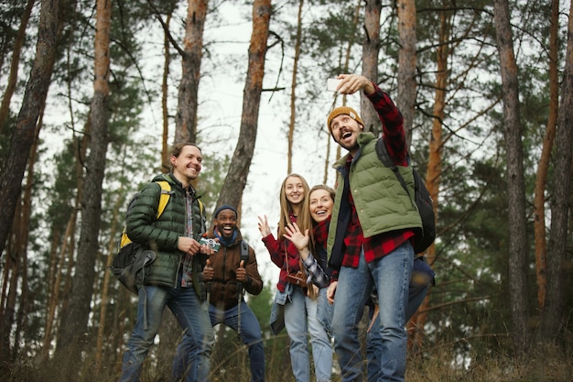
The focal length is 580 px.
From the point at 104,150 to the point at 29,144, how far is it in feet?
17.6

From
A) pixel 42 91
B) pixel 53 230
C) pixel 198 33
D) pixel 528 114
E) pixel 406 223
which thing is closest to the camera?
pixel 406 223

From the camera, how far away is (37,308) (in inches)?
907

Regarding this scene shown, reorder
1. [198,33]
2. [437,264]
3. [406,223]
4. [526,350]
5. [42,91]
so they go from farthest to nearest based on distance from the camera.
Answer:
[437,264] > [198,33] > [526,350] > [42,91] > [406,223]

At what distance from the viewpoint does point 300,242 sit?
15.0ft

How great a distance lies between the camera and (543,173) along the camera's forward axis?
38.5 ft

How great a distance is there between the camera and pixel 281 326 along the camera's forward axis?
510 cm

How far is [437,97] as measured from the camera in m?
14.1

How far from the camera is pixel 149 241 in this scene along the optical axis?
4180mm

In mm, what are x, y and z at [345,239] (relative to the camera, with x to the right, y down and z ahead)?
(379, 311, 3750)

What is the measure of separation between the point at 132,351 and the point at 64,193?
18406 millimetres

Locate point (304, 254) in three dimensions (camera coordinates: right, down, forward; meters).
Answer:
(0.14, 0.49, 4.56)

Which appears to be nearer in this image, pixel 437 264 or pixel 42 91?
pixel 42 91

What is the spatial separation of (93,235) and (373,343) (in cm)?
749

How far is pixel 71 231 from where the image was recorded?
20.6 m

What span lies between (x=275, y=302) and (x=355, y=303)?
1.45m

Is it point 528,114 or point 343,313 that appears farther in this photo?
point 528,114

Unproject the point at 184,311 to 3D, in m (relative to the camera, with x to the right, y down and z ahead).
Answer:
(-0.76, 0.90, 4.37)

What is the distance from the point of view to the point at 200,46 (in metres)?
8.75

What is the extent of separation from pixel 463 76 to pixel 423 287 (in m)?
11.0

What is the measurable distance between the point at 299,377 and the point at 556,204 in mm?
6133

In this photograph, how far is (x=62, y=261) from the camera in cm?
2039

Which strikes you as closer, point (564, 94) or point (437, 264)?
point (564, 94)
